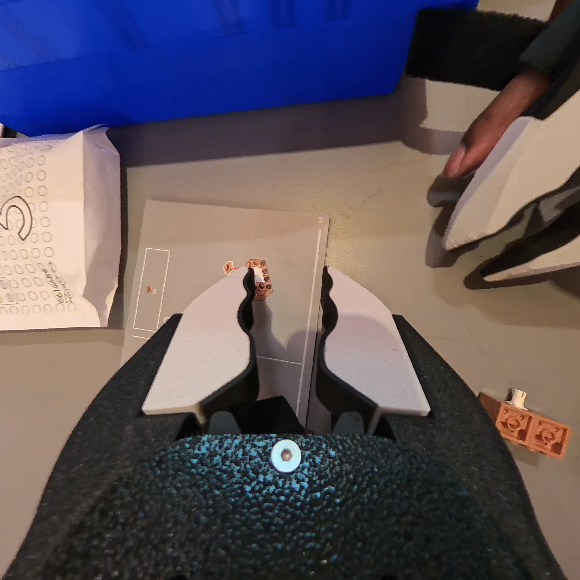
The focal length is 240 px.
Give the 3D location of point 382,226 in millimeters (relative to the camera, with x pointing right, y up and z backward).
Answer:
(58, 39, -152)

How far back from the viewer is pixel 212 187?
0.166 metres

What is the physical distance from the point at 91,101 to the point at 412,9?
18.0 centimetres

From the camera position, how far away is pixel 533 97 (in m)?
0.088

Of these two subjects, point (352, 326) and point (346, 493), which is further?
point (352, 326)

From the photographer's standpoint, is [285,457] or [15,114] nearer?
[285,457]

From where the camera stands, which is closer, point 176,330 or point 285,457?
point 285,457

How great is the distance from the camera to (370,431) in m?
0.065

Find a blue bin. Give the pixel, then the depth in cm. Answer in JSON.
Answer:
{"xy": [219, 56], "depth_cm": 12.3}

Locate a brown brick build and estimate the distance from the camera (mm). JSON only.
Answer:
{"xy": [262, 279], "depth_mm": 156}

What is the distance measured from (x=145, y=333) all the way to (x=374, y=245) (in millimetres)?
159

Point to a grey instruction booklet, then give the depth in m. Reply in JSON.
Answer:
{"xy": [226, 232], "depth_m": 0.161}

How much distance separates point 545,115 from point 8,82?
9.91 inches

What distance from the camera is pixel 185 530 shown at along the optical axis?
4.0 centimetres

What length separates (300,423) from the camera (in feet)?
0.481

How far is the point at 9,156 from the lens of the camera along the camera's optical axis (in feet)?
0.505

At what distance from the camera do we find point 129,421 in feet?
0.191

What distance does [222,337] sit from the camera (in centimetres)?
8.2

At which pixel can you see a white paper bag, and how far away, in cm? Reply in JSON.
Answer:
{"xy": [56, 226], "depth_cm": 14.3}

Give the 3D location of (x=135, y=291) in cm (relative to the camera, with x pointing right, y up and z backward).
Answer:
(-10.4, -0.1, -16.4)

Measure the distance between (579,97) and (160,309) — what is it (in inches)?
8.31
